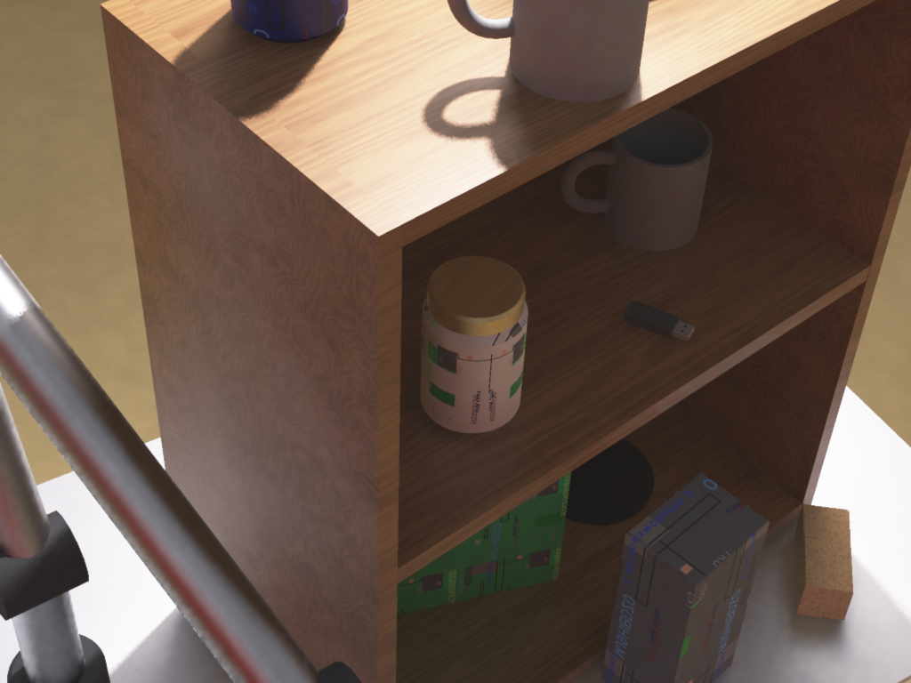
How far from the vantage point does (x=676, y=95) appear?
0.864 metres

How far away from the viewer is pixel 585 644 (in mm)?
1243

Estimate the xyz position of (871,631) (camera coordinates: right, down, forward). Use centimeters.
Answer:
(32.8, 22.9, 127.8)

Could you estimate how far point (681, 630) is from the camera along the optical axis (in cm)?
112.4

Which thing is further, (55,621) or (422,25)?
(55,621)

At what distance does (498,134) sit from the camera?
0.821m

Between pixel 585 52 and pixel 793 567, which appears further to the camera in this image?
pixel 793 567

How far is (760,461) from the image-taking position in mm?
1369

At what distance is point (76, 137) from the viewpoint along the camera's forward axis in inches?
119.02

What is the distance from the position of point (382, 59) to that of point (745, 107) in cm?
41.3

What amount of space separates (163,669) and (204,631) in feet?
1.064

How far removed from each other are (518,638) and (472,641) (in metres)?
0.035

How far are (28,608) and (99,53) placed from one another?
2.299 metres

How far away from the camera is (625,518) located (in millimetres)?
1329

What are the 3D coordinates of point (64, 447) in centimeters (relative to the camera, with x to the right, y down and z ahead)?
(-22.7, 6.2, 94.0)

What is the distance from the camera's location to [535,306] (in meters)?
1.121

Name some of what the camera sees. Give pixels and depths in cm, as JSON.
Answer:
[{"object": "box", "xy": [823, 562], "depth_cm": 127.9}, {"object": "USB stick", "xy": [657, 321], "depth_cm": 110.0}]

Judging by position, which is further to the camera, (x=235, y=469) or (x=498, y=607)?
(x=498, y=607)
